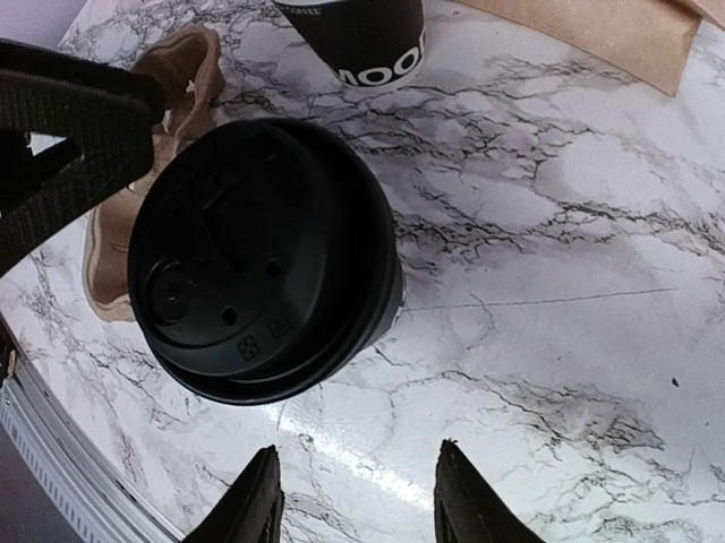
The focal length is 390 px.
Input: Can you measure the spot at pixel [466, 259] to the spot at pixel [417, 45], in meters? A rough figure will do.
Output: 0.12 m
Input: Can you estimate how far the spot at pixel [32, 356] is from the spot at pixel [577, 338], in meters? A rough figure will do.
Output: 0.47 m
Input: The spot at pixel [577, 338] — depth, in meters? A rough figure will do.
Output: 0.18 m
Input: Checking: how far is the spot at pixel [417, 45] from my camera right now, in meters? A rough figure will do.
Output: 0.20 m
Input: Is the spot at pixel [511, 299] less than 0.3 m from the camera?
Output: yes
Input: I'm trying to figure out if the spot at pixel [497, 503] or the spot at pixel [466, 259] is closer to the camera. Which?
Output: the spot at pixel [497, 503]
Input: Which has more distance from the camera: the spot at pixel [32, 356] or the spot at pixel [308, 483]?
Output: the spot at pixel [32, 356]
